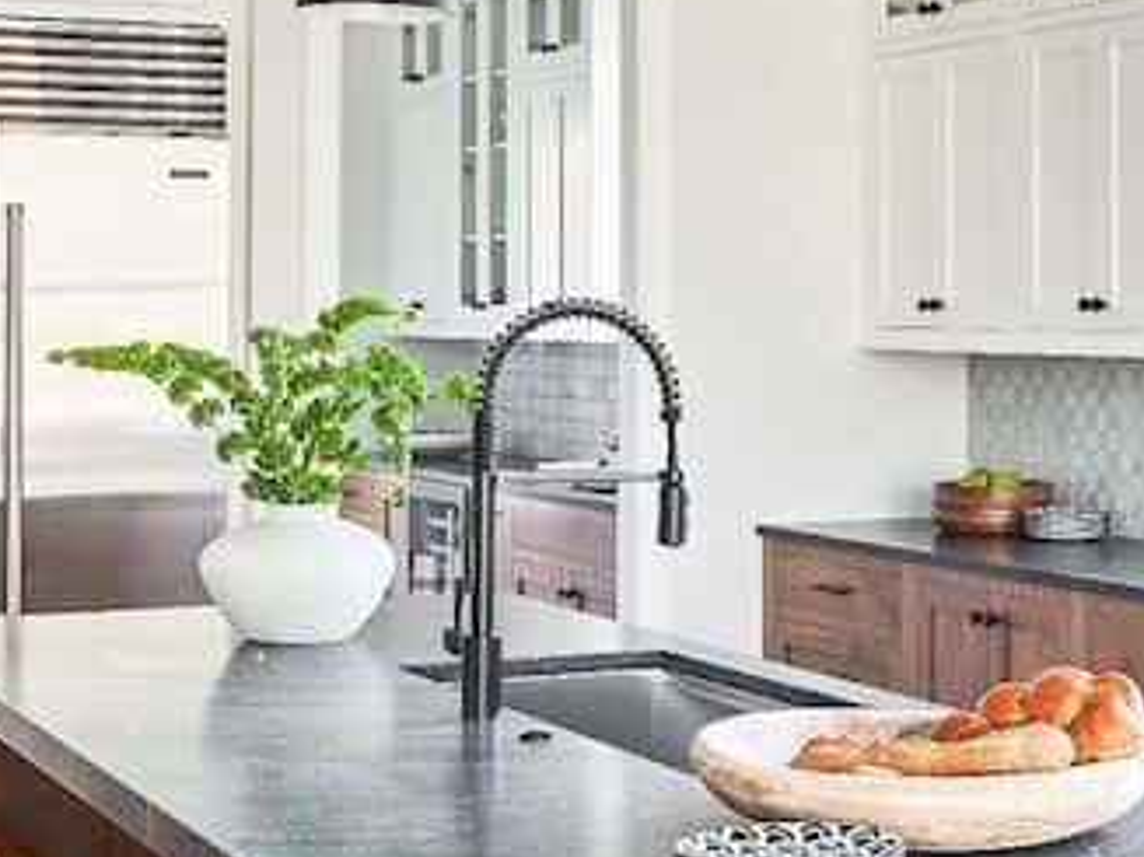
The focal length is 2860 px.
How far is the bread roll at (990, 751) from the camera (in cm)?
257.2
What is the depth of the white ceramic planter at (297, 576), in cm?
409.0
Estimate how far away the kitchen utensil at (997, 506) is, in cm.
690.6
